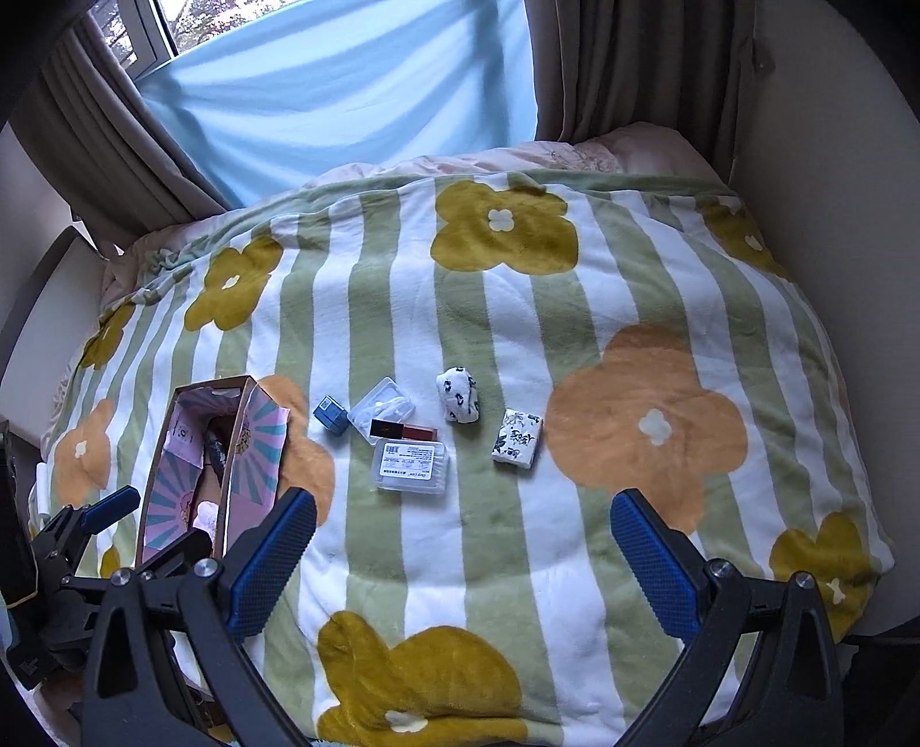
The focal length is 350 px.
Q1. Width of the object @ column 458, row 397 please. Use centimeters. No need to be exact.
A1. 5 cm.

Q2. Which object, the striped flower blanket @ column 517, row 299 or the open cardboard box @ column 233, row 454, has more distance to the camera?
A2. The striped flower blanket.

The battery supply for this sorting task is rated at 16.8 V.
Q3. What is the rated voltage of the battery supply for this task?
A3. The battery supply is rated at 16.8 V.

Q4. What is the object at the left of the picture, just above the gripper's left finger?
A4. An open cardboard box

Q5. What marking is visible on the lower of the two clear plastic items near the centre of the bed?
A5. It bears a white label with dark printed text.

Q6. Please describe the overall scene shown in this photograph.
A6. The photograph shows a bed beneath a window, covered with a green and white striped blanket decorated with large flowers. Several small items and an open box rest on the blanket, while dark curtains and a light blue cloth hang by the window. Black gripper parts with blue pads are visible in the foreground.

